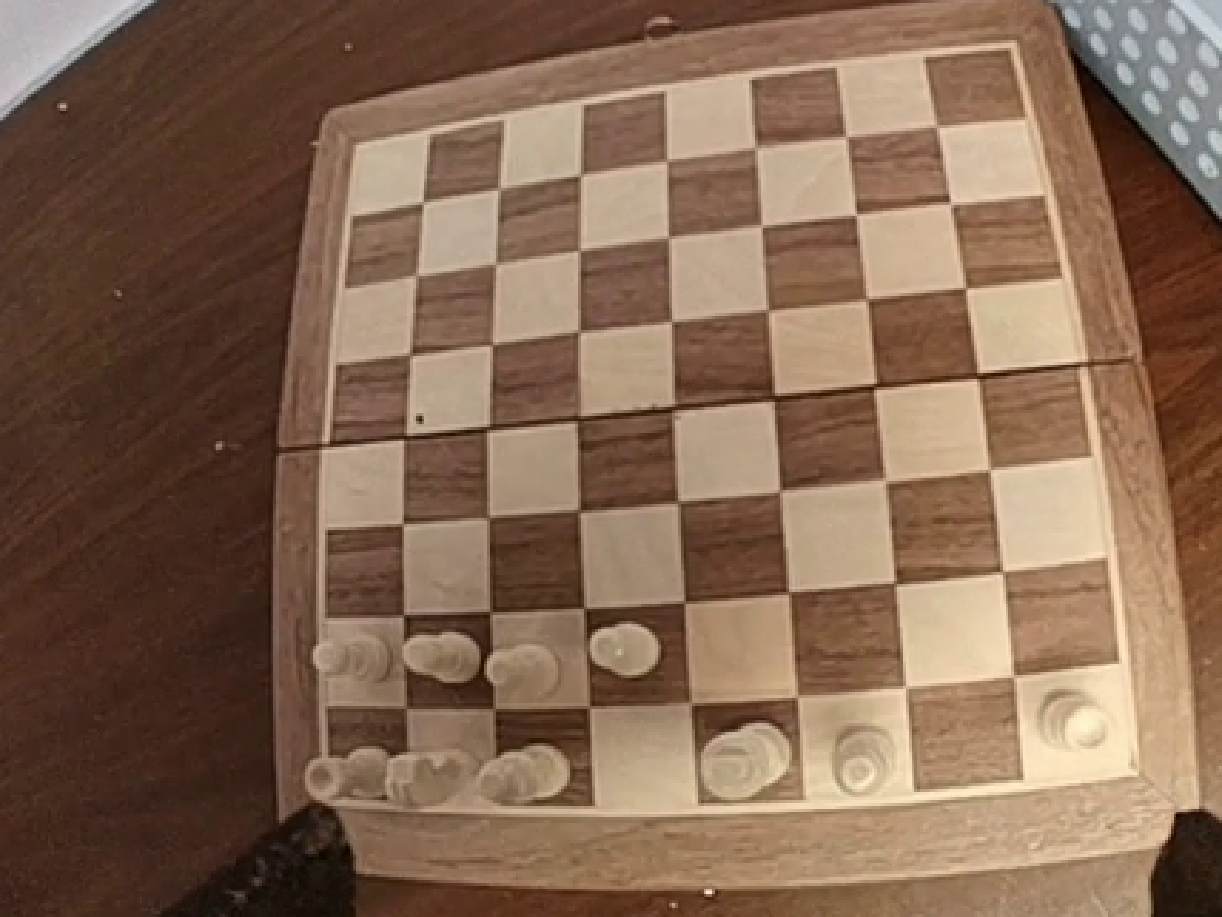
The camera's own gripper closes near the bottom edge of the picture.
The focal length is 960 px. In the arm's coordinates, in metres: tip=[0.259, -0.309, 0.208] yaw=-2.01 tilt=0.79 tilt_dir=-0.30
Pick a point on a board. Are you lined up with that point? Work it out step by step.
Board: pixel (724, 340)
Where the gripper would land, going straight down: (838, 782)
Gap right in the image ≈ -0.033 m
Gap up in the image ≈ 0.132 m
Image right, in the arm's axes = (cos(yaw), sin(yaw)) = (cos(-2.01), sin(-2.01)) = (-0.425, -0.905)
Image up, in the arm's axes = (-sin(yaw), cos(yaw)) = (0.905, -0.425)
Move = gap right × image right + gap up × image up = -0.033 × (-0.425, -0.905) + 0.132 × (0.905, -0.425) = (0.133, -0.026) m
Target = tip + move = (0.259, -0.309) + (0.133, -0.026) = (0.392, -0.335) m
Distance to move = √(0.133² + (-0.026)²) = 0.136 m
Lined up (within 0.02 m)? 0.136 ≥ 0.02, so no
